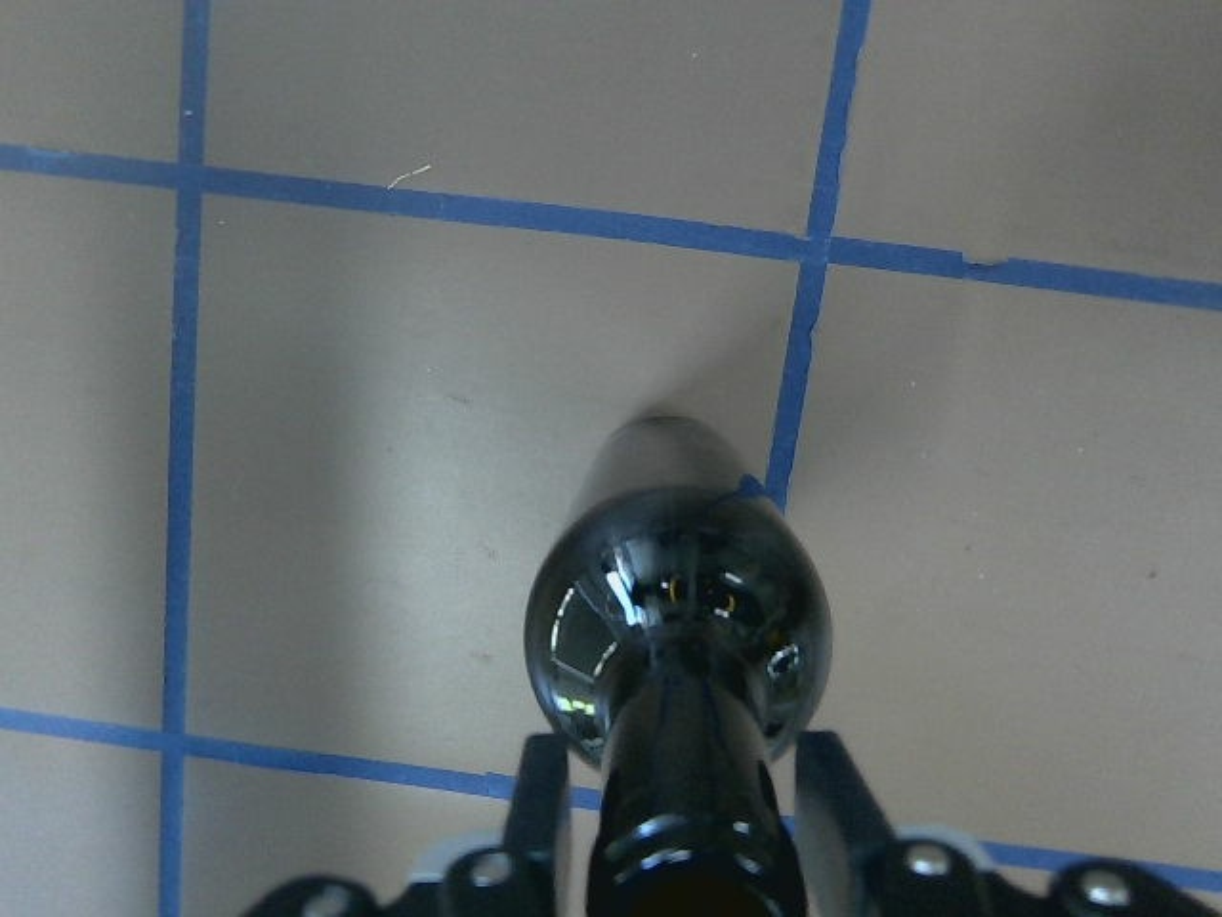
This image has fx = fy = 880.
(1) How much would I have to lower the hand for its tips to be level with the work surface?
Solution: 0.198 metres.
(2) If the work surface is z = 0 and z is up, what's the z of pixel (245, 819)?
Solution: 0.000 metres.
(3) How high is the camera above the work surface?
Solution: 0.344 metres.
